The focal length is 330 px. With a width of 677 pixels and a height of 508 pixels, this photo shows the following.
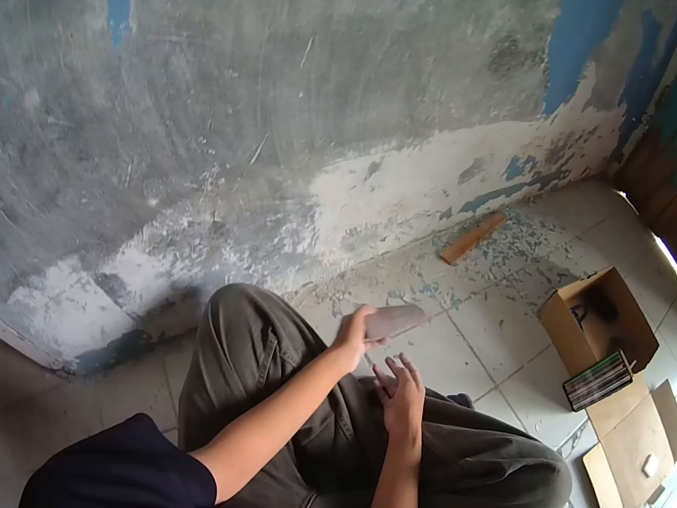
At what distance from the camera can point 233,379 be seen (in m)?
0.404

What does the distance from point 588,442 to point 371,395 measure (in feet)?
1.714

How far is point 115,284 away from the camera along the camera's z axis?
0.465 metres

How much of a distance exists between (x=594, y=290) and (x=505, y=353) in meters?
0.323

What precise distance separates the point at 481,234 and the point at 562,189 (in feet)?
1.619

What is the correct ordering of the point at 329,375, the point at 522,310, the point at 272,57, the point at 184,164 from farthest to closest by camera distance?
the point at 522,310
the point at 329,375
the point at 184,164
the point at 272,57

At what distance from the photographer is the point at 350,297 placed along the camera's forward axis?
28.35 inches

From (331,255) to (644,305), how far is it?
946 millimetres

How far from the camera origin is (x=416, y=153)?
22.22 inches

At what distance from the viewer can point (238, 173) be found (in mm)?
440

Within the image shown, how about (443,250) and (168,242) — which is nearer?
(168,242)

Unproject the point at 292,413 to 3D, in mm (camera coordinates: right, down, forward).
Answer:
(-63, 205, 391)

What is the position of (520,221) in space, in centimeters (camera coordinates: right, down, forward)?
(53.1, -10.3, 86.5)

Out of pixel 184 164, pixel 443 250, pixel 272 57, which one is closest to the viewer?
pixel 272 57

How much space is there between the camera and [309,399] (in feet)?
1.351

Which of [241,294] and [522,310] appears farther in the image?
[522,310]

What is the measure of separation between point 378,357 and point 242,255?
1.074 feet

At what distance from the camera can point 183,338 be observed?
66.4cm

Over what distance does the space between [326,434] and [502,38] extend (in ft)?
2.242

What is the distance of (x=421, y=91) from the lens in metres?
0.456

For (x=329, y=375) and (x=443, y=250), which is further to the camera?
(x=443, y=250)

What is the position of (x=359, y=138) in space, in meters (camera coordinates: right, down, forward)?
(0.031, -0.177, 0.486)

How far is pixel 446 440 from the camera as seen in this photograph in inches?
14.53
